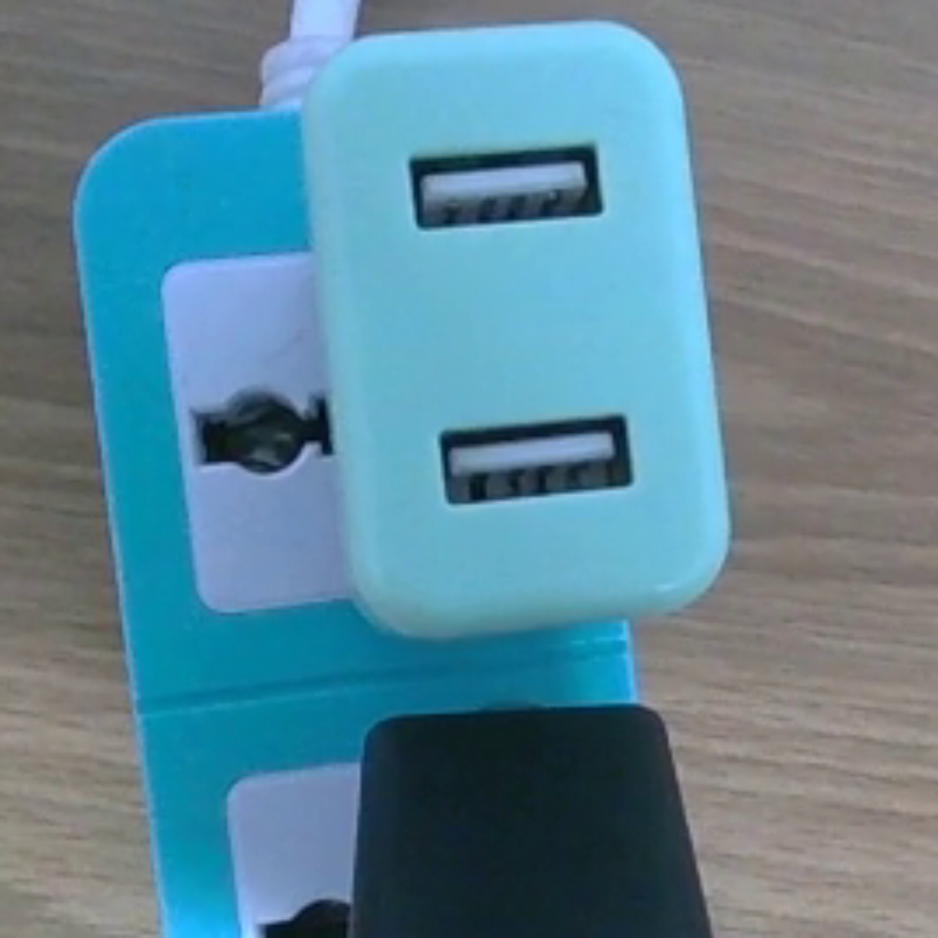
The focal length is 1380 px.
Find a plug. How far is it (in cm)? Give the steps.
Position in the image: (498, 173)
Opposite edges: (482, 28), (546, 623)
Size in pixels = √((546 − 482)² + (623 − 28)²) = 598 px
Actual size ≈ 3.6 cm
Distance from the camera = focal length × actual size ÷ size in pixels = 1380 × 3.6 ÷ 598 = 8.3 cm
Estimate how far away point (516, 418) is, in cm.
8.3
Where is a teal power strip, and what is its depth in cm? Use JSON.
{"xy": [267, 680], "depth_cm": 11.7}
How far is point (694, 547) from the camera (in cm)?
8.6
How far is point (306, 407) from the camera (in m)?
0.12
